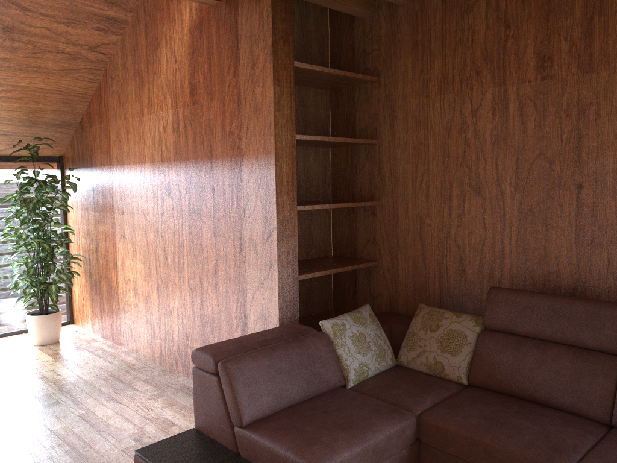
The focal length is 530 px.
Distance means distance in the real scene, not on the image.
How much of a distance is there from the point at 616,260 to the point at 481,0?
146 cm

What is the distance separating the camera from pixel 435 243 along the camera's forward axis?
10.1 feet

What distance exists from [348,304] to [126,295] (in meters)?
1.76

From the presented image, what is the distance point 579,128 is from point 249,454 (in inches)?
80.5

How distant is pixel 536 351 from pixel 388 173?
4.52ft

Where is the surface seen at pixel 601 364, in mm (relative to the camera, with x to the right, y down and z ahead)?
(1173, 535, 2203)

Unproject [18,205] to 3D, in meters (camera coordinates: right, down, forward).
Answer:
(-2.40, -0.24, 4.30)

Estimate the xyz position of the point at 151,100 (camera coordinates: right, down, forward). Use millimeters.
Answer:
(-1119, -906, 3608)

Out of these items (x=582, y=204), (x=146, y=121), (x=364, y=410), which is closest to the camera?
(x=364, y=410)

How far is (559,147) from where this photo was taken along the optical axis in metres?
2.54

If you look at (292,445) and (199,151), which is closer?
(292,445)

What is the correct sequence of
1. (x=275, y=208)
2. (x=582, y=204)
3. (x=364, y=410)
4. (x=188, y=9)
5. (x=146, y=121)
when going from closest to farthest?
(x=364, y=410) → (x=582, y=204) → (x=275, y=208) → (x=188, y=9) → (x=146, y=121)

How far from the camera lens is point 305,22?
3.39m

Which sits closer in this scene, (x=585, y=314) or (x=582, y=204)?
(x=585, y=314)

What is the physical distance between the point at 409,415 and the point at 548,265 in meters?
1.03

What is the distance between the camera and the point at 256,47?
2.77 metres

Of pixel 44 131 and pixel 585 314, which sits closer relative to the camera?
pixel 585 314

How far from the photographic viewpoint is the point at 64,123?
4.45 meters

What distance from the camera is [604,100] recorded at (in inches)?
94.0

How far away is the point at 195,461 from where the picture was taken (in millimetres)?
2136

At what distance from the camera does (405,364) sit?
2.78 m

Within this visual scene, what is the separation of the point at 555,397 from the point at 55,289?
364 cm

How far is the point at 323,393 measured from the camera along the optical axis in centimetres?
247
